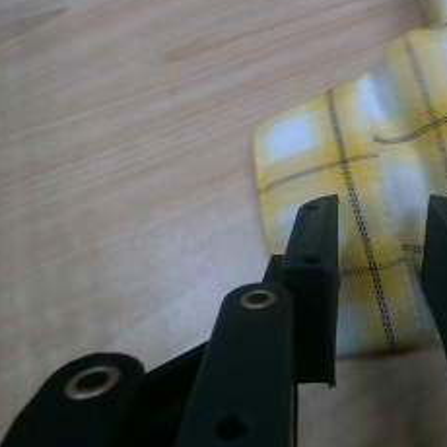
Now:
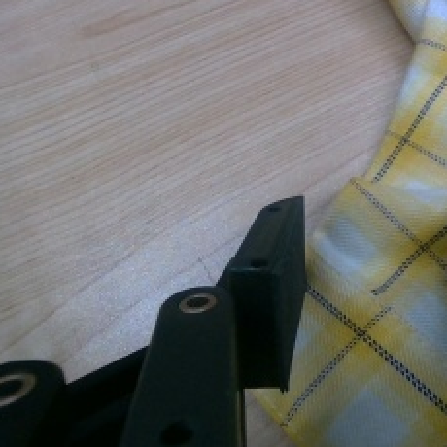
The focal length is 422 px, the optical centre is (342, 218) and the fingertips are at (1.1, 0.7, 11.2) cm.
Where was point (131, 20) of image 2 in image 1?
[210, 45]
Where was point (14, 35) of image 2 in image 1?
[105, 58]
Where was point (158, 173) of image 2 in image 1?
[220, 207]
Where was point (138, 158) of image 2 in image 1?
[204, 189]
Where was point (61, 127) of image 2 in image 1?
[136, 151]
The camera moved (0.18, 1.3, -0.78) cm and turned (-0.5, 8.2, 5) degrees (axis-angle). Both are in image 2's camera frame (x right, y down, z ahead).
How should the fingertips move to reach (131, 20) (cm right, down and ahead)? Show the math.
Same point in image 1: (210, 45)
Lens distortion: small
Corrected for the turn = (210, 45) rotated by (0.5, -8.2, -5) degrees = (123, 46)
Disparity in y = 46 - 20 = 26 px
Pixels from centre = 46 - 218 = -172 px
Depth = (focal length × move down - pixels from centre × move ahead) / disparity = (422 × 1.3 - (-172) × (-0.78)) / 26 = (548.6 - 134.16) / 26 = 414.44 / 26 = 15.9 cm
Right of the camera = (x - centre x) × depth / focal length = (131 - 342) × 15.9 / 422 = -8.0 cm
Down from the camera = (y - centre y) × depth / focal length = (20 - 218) × 15.9 / 422 = -7.5 cm
Offset = (right, down, depth) - fingertips = (-8.0, -7.5, 15.9) - (1.1, 0.7, 11.2) = (-9.1, -8.2, 4.7) cm
Would the fingertips close on that exact spot? no
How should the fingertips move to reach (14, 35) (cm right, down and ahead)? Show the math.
Same point in image 1: (105, 58)
Lens distortion: small
Corrected for the turn = (105, 58) rotated by (0.5, -8.2, -5) degrees = (2, 64)
Disparity in y = 64 - 35 = 29 px
Pixels from centre = 64 - 218 = -154 px
Depth = (focal length × move down - pixels from centre × move ahead) / disparity = (422 × 1.3 - (-154) × (-0.78)) / 29 = (548.6 - 120.12) / 29 = 428.48 / 29 = 14.8 cm
Right of the camera = (x - centre x) × depth / focal length = (14 - 342) × 14.8 / 422 = -11.5 cm
Down from the camera = (y - centre y) × depth / focal length = (35 - 218) × 14.8 / 422 = -6.4 cm
Offset = (right, down, depth) - fingertips = (-11.5, -6.4, 14.8) - (1.1, 0.7, 11.2) = (-12.6, -7.1, 3.6) cm
Would the fingertips close on that exact spot? no
